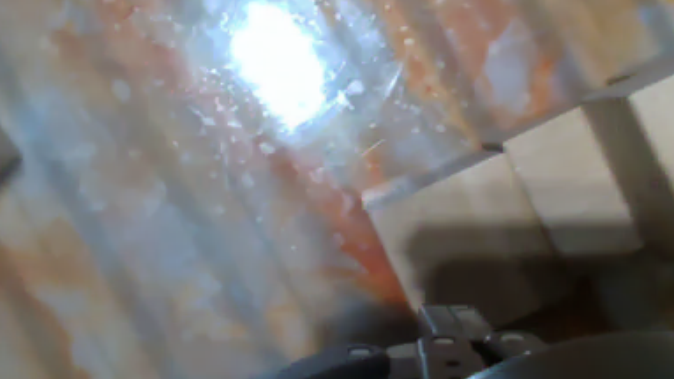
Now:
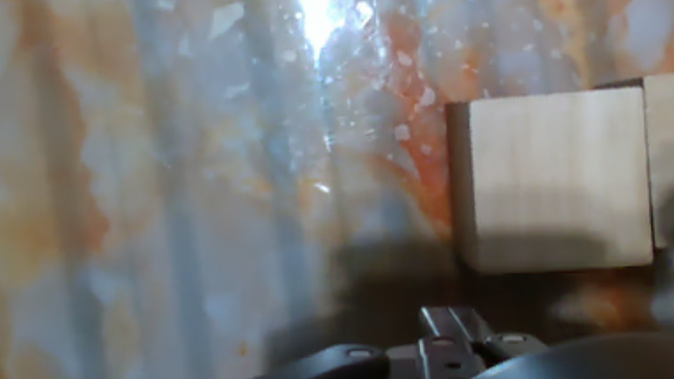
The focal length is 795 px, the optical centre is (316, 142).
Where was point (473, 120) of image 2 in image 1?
[378, 228]
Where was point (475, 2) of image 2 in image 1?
[357, 110]
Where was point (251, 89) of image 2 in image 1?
[197, 250]
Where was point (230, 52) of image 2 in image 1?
[167, 225]
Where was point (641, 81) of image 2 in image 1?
[501, 148]
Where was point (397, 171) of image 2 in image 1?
[347, 274]
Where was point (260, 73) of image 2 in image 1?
[199, 234]
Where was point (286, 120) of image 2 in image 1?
[236, 266]
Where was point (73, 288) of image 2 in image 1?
out of view
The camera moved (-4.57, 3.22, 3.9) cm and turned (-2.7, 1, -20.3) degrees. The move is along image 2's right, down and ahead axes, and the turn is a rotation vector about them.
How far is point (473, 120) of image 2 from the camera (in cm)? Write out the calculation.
In image 1: (378, 228)
Lens distortion: small
Corrected for the turn = (378, 228) rotated by (2.7, -1, 20.3) degrees = (337, 205)
Shift in x = 337 − 473 = -136 px
Pixels from centre = 337 − 316 = 21 px
Depth = (focal length × move right − pixels from centre × move ahead) ÷ shift = (795 × (-4.57) − 21 × 3.9) ÷ (-136) = (-3633.15 − 81.9) ÷ (-136) = -3715.05 ÷ (-136) = 27.3 cm
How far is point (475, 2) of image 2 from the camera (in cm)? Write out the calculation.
In image 1: (357, 110)
Lens distortion: small
Corrected for the turn = (357, 110) rotated by (2.7, -1, 20.3) degrees = (359, 87)
Shift in x = 359 − 475 = -116 px
Pixels from centre = 359 − 316 = 43 px
Depth = (focal length × move right − pixels from centre × move ahead) ÷ shift = (795 × (-4.57) − 43 × 3.9) ÷ (-116) = (-3633.15 − 167.7) ÷ (-116) = -3800.85 ÷ (-116) = 32.8 cm
